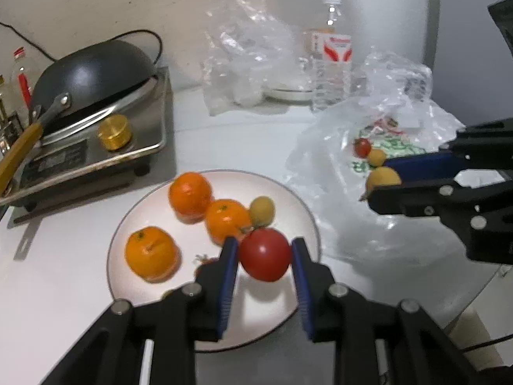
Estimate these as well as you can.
farthest of the big orange seen at [226, 217] and the tomato seen at [265, 249]	The big orange
Euclidean the big orange seen at [226, 217]–the white plate seen at [261, 305]	7 cm
the white plate seen at [261, 305] distance to camera	16 cm
